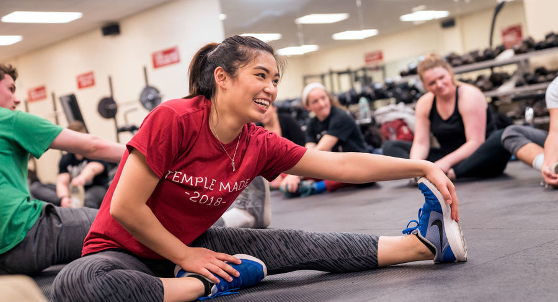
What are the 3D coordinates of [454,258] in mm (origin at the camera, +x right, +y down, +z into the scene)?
(549, 336, 1649)

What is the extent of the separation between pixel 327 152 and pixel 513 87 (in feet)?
15.4

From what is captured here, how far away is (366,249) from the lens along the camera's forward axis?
5.57 ft

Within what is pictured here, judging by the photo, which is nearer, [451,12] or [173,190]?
[173,190]

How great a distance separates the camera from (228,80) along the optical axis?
1544mm

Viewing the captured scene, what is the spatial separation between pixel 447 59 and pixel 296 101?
209 cm

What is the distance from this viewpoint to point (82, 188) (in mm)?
4477

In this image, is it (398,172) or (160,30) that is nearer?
(398,172)

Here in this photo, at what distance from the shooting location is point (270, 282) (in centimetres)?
175

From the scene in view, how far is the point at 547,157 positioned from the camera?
2.80 meters

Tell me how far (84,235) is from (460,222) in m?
1.68

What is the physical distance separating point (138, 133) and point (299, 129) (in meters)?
3.32

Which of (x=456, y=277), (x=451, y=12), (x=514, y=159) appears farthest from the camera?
(x=451, y=12)

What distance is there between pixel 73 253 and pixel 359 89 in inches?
237

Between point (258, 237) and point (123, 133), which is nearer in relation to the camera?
point (258, 237)

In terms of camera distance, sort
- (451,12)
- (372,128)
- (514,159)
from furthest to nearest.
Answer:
(451,12)
(372,128)
(514,159)

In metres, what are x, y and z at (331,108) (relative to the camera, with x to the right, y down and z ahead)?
(0.46, -0.37, 4.57)

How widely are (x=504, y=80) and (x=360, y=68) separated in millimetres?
2285

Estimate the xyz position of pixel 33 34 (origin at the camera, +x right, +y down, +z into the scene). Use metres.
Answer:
(-4.22, -2.01, 9.05)

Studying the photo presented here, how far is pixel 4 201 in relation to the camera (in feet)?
6.86

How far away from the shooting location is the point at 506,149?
3.50 m

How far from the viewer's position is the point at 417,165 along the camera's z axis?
1621mm

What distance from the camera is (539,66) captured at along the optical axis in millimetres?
5797
